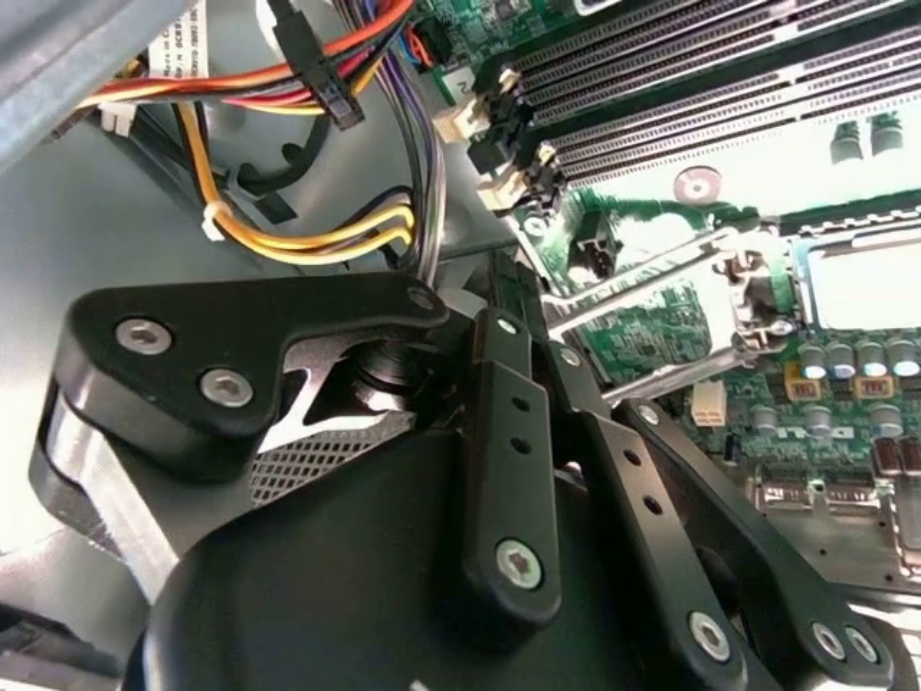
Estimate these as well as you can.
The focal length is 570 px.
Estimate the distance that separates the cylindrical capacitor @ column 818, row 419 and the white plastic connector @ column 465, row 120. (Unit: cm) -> 16.1
